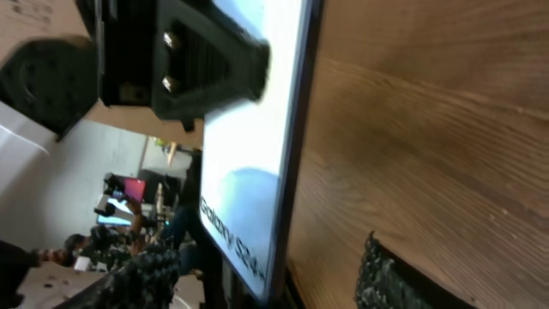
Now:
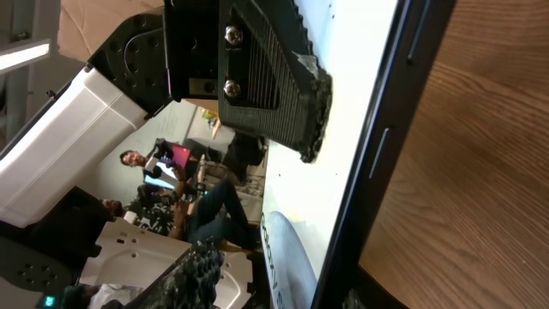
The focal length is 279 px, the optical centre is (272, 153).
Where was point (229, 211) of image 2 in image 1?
[194, 238]
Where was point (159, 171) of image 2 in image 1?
[113, 208]
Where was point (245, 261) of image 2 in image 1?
[196, 282]
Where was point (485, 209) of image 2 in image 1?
[405, 192]
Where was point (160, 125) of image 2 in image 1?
[110, 159]
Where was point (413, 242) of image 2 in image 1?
[354, 234]
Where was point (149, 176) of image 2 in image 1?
[102, 215]
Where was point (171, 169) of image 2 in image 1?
[124, 203]
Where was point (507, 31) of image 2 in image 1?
[400, 33]
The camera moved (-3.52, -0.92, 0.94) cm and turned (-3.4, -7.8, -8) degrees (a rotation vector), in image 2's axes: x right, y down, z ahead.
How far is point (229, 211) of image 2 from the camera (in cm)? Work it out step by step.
In image 1: (194, 238)
Lens distortion: small
With the camera's turn undone = (194, 238) rotated by (3.4, 7.8, 8) degrees = (225, 209)
Shift in x = 225 - 229 = -4 px, too small to triangulate
Depth ≈ 237.3 cm
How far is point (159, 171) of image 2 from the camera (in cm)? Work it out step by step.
In image 1: (113, 208)
Lens distortion: small
With the camera's turn undone = (113, 208) rotated by (3.4, 7.8, 8) degrees = (156, 170)
Shift in x = 156 - 159 = -3 px, too small to triangulate
Depth ≈ 244.7 cm
